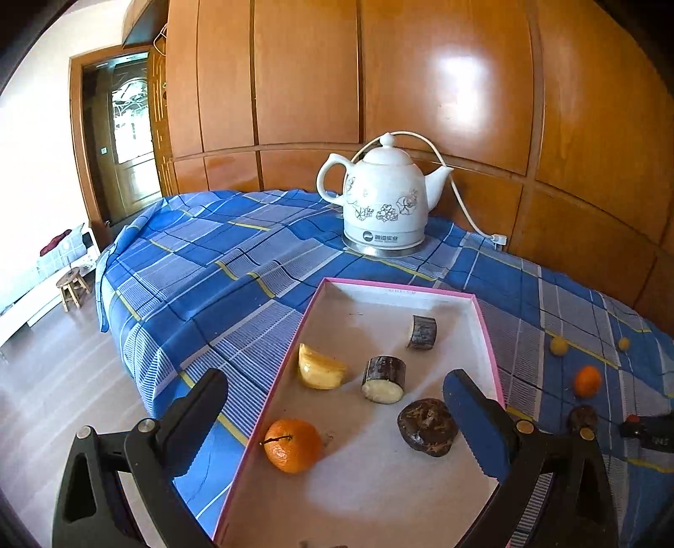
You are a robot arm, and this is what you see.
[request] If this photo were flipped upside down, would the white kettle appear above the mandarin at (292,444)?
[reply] no
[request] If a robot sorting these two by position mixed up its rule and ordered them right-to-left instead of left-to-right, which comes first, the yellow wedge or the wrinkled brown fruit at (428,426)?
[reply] the wrinkled brown fruit
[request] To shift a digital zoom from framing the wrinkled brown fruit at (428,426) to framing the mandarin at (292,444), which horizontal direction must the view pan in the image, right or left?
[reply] left
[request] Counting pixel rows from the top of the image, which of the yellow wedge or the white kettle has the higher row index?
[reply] the yellow wedge
